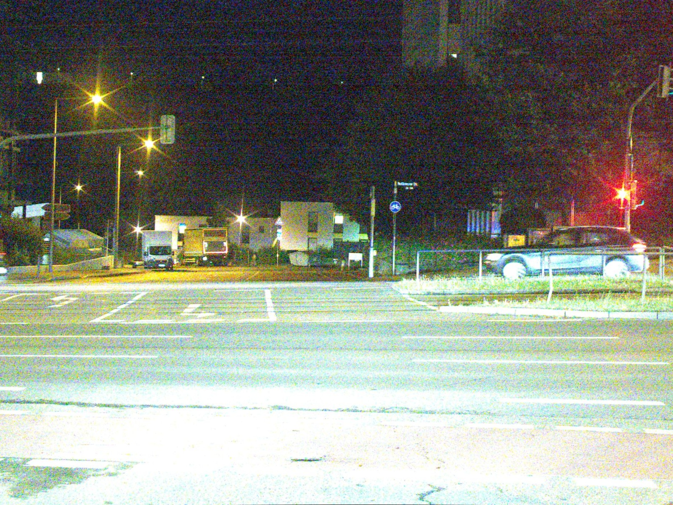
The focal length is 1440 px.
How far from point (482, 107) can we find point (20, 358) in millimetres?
40932

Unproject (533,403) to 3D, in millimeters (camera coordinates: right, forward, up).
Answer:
(1826, 13379, -1397)

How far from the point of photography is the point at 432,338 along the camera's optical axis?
20.2 metres

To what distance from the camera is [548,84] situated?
52083 mm

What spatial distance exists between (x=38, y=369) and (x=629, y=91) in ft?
123

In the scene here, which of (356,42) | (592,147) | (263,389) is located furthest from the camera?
(592,147)

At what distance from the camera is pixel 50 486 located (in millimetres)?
8758

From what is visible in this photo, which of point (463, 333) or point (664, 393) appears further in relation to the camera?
point (463, 333)

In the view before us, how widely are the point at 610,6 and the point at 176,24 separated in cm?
3872

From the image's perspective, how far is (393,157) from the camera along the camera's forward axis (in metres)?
58.7

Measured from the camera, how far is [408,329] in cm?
2188

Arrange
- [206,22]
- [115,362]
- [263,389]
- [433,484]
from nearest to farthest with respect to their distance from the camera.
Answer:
[433,484]
[263,389]
[115,362]
[206,22]

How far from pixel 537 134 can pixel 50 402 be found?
133 ft

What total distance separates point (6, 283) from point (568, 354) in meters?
22.6

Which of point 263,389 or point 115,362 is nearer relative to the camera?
point 263,389

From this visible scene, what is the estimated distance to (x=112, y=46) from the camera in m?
31.3

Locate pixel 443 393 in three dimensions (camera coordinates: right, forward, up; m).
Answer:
(1.05, 14.04, -1.37)

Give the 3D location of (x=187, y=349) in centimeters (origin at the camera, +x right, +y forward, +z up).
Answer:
(-191, 1850, -124)

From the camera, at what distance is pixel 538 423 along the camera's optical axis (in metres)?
12.1

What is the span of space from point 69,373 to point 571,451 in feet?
21.8

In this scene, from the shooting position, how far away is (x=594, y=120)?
54292 millimetres

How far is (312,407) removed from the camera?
42.1ft

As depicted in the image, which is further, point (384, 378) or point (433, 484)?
point (384, 378)
